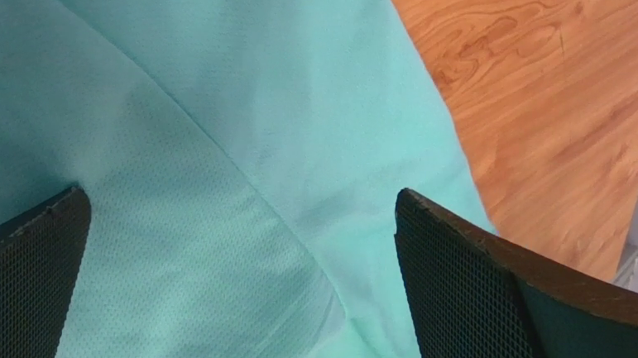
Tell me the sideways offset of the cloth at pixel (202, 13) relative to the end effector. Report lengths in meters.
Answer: Left by 0.011m.
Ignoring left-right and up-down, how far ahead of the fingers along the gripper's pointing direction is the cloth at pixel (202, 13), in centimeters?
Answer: 4.6cm.
